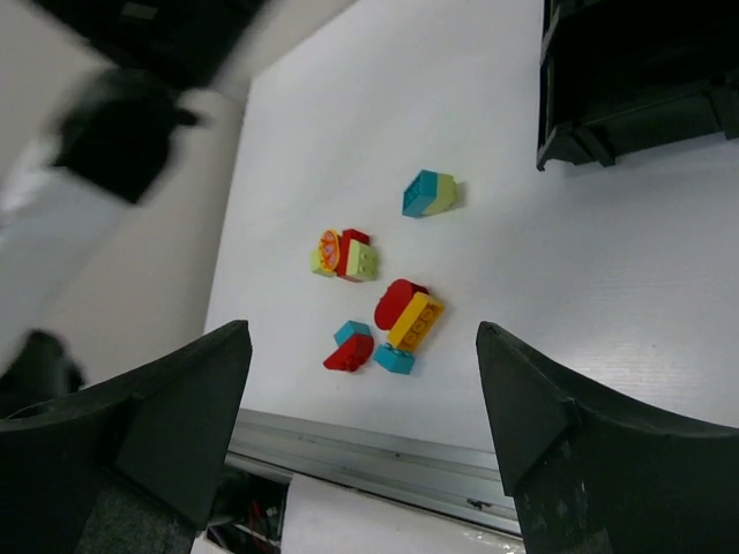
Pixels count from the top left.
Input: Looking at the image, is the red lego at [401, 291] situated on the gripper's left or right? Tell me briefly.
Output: right
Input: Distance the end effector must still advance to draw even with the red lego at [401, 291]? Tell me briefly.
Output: 22.5 cm along the approach axis.
